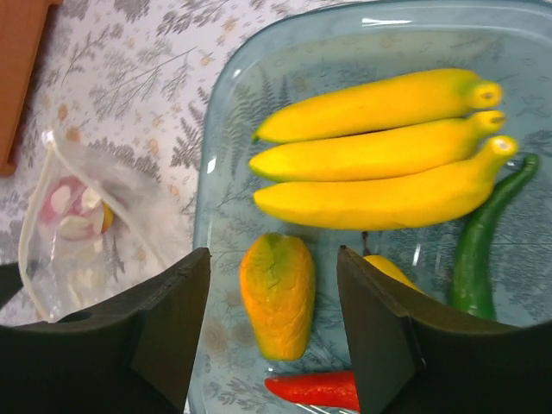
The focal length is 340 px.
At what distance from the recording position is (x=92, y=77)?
41.1cm

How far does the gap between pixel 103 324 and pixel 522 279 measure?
0.279 m

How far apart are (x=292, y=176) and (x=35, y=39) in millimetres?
403

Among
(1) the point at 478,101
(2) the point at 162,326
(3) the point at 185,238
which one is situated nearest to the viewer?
(2) the point at 162,326

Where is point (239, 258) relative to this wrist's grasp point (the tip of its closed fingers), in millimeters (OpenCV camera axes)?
(-36, 29, 197)

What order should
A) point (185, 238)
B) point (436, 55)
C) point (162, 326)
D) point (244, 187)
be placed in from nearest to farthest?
point (162, 326)
point (436, 55)
point (244, 187)
point (185, 238)

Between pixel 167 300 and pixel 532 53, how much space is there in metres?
0.279

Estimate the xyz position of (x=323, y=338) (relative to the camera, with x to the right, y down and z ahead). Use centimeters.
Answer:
(4.4, 11.9, 31.5)

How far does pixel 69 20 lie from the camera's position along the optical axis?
0.420m

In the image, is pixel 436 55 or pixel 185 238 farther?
pixel 185 238

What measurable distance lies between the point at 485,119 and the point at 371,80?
9.5cm

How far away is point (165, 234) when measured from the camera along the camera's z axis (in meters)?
0.386

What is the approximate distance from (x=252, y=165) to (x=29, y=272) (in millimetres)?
265

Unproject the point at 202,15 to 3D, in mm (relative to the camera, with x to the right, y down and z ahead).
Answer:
(-74, -196, 336)

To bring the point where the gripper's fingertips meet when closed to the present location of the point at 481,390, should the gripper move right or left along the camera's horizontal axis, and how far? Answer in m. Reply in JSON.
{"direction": "right", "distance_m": 0.032}

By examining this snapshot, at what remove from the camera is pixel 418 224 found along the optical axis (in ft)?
0.771

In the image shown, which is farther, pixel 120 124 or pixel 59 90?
pixel 59 90

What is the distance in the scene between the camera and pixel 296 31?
29.7 cm

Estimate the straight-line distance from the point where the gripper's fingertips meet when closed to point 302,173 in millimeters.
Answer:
113

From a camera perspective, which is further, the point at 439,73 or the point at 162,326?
the point at 439,73

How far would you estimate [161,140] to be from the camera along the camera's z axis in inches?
14.74

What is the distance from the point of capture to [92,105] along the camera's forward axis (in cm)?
41.6

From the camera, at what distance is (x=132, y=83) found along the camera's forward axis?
38.5 cm

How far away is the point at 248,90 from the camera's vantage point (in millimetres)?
323

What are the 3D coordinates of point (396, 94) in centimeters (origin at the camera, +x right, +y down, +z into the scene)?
(8.3, -8.0, 23.2)

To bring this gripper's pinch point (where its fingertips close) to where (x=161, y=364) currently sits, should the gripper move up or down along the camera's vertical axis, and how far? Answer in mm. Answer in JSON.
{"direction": "down", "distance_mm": 20}

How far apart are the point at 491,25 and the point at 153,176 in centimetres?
33.8
